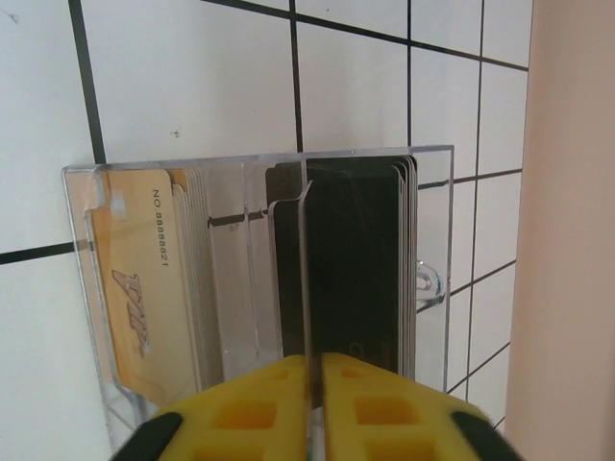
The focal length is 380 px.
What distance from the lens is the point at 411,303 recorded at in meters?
0.117

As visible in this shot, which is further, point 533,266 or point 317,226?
point 533,266

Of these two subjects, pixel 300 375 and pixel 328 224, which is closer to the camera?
pixel 300 375

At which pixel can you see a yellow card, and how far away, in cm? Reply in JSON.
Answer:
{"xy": [144, 288], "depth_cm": 12.8}

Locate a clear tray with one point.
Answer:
(259, 163)

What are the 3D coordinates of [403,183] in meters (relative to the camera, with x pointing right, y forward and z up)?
(0.028, 0.109, 0.015)

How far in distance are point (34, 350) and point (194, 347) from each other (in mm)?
69

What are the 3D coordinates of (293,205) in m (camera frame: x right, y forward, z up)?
(-0.004, 0.122, 0.009)

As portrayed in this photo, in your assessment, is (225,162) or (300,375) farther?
(225,162)

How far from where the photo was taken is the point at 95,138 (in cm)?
14.5

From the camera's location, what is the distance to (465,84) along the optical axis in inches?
12.08

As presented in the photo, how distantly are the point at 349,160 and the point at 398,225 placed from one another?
24 millimetres

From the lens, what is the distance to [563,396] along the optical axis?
1.415 feet

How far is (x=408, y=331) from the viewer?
118mm

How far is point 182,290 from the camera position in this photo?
11.9 cm

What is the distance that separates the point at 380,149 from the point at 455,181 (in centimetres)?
10.6

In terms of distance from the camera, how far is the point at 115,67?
0.146 metres

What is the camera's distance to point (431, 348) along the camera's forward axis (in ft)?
1.072

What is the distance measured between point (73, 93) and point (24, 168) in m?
0.032
